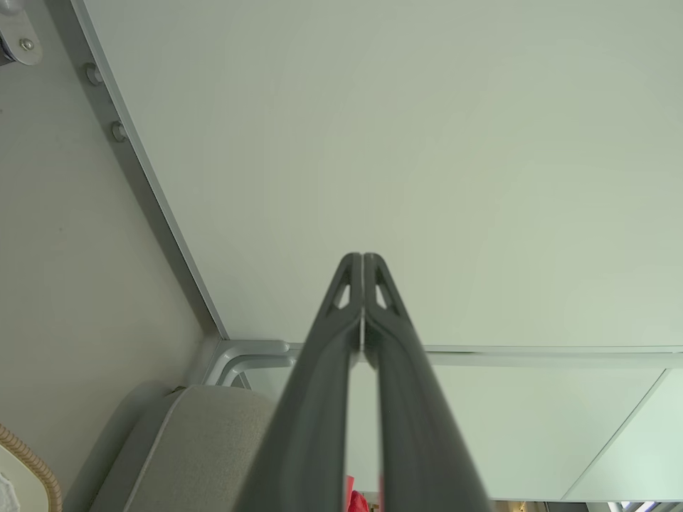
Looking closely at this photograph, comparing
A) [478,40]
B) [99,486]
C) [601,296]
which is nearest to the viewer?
[478,40]

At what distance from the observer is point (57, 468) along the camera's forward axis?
0.538 meters

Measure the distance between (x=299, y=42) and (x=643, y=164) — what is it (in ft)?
1.856

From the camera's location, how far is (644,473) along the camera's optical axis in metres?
1.138

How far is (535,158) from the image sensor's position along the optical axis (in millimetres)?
538

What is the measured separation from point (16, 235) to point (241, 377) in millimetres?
689

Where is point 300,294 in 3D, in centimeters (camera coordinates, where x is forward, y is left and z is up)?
(80.8, 9.3, -8.9)

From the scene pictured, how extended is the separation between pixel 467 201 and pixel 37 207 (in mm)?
684

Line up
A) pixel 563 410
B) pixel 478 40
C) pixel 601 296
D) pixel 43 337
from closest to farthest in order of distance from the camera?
pixel 478 40, pixel 43 337, pixel 601 296, pixel 563 410

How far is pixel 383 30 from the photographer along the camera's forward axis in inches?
18.18

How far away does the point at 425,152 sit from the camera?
1.838ft

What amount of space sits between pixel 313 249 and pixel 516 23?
1.649 ft

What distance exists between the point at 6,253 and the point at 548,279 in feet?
2.974

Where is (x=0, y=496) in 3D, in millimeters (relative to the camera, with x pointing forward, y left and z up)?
(358, 364, -257)

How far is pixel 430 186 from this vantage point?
59.7 centimetres

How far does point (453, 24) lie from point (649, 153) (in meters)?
0.370

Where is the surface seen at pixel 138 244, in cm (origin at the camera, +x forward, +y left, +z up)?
(72.1, 42.0, 2.3)

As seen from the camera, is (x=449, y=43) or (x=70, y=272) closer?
(x=449, y=43)

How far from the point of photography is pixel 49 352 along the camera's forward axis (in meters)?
0.531

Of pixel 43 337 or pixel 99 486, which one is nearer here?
pixel 43 337

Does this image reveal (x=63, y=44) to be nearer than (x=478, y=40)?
No

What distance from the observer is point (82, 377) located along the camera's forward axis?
592mm

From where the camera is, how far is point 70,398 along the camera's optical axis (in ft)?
1.861
